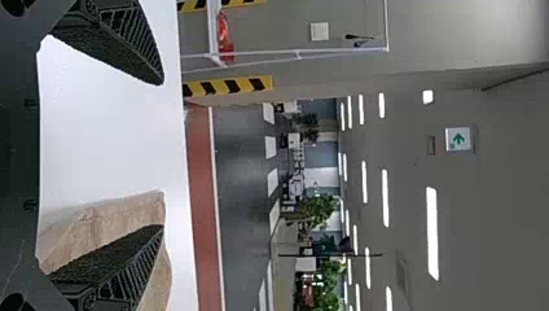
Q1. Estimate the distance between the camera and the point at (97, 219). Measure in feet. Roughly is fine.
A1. Around 1 foot

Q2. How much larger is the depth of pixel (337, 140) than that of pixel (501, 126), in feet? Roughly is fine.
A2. Around 23 feet

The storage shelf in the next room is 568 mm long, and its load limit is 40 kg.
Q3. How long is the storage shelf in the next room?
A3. The storage shelf is 568 mm long.

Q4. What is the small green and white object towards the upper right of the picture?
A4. It is a sign with a green arrow on it.

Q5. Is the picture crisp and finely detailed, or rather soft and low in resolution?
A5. The picture is rather soft and low in resolution.

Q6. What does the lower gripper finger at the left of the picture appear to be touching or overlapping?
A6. It appears to be touching or overlapping a crinkled, light brown item lying on the white surface.

